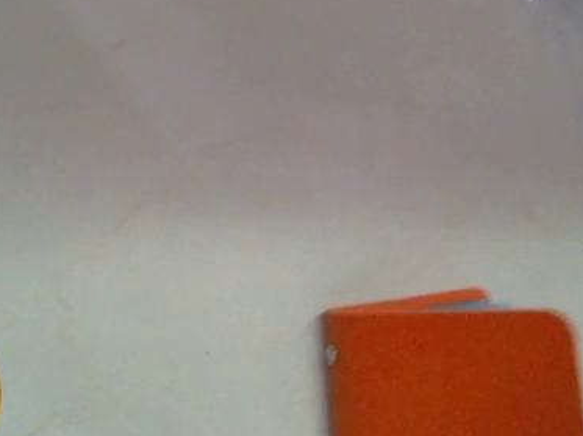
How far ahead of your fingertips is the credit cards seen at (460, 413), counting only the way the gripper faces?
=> About 6.0 cm along the axis.
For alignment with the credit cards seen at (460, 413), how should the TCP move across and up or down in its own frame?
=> Move the gripper 4.8 cm to the right and 8.1 cm down.
